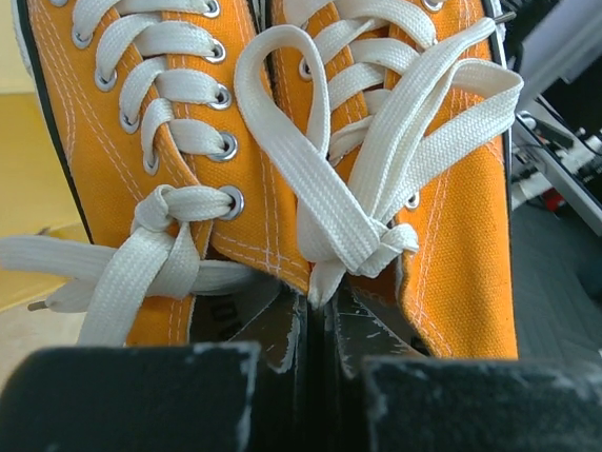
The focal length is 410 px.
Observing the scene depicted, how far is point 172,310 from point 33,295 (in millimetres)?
557

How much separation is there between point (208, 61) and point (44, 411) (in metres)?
0.111

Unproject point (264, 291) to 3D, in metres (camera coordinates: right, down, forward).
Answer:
(-0.011, 0.019, 0.124)

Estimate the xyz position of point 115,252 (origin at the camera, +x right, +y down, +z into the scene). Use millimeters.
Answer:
(-50, 7, 112)

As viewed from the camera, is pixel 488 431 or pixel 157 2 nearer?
pixel 488 431

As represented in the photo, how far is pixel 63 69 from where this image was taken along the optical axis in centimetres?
13.0

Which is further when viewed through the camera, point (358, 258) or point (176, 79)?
point (176, 79)

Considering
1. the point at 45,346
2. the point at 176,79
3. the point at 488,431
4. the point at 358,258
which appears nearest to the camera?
the point at 488,431

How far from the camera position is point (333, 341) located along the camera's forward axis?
82 millimetres

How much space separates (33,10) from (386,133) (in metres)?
0.119

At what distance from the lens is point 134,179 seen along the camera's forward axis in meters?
0.123

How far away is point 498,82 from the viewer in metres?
0.116

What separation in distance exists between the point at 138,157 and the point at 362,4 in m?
0.081

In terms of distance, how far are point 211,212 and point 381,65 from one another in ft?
0.218

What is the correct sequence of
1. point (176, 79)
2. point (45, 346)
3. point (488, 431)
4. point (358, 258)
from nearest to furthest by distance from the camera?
1. point (488, 431)
2. point (358, 258)
3. point (176, 79)
4. point (45, 346)

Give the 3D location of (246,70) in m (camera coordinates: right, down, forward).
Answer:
(-0.015, -0.045, 0.118)

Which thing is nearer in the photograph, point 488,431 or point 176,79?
point 488,431

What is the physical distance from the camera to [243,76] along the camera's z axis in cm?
11.8

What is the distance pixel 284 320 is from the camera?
0.093 m

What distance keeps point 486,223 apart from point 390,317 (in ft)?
0.131

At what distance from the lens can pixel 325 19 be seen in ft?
0.411

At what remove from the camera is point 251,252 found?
0.111 meters

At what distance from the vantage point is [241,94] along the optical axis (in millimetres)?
117
